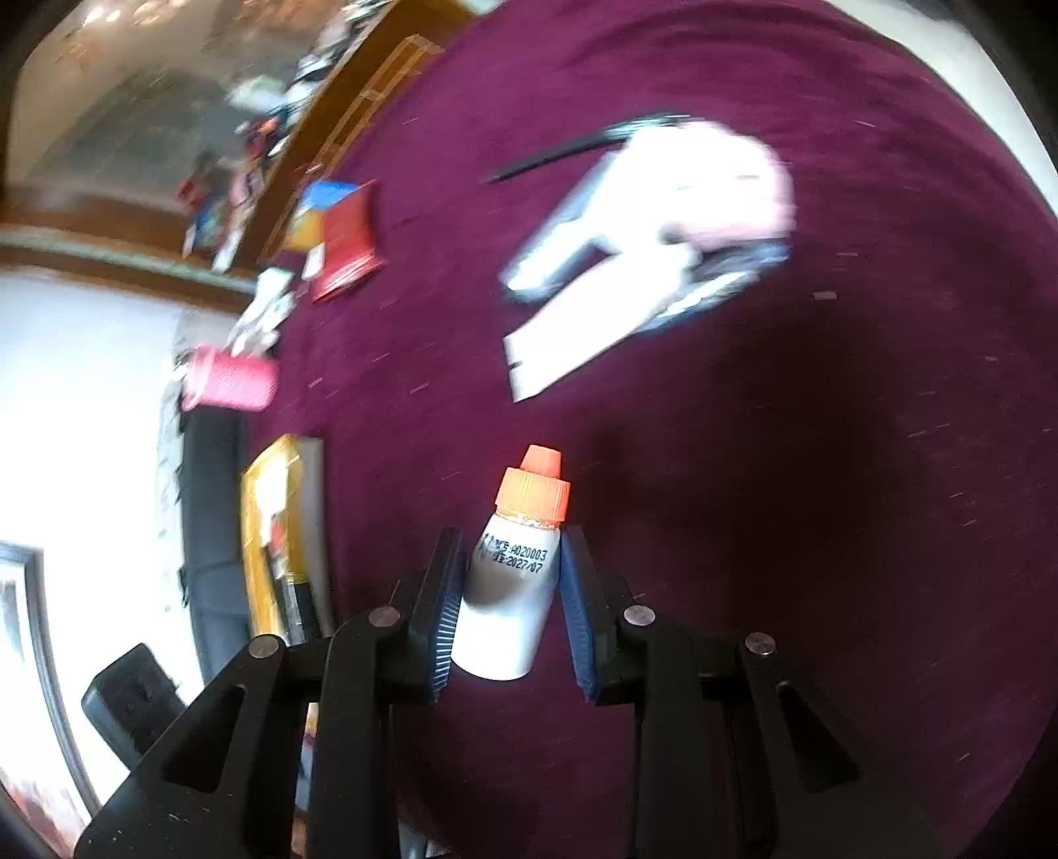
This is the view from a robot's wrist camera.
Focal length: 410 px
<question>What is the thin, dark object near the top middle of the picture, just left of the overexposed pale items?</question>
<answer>It looks like a black pen.</answer>
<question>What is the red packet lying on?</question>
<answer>The red packet is lying on the dark purple cloth.</answer>
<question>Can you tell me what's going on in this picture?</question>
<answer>A black two-fingered gripper has a small white bottle between its jaws above a dark purple cloth, with assorted items scattered around.</answer>
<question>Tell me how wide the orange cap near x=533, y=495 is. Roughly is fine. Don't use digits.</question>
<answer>Twenty millimetres</answer>
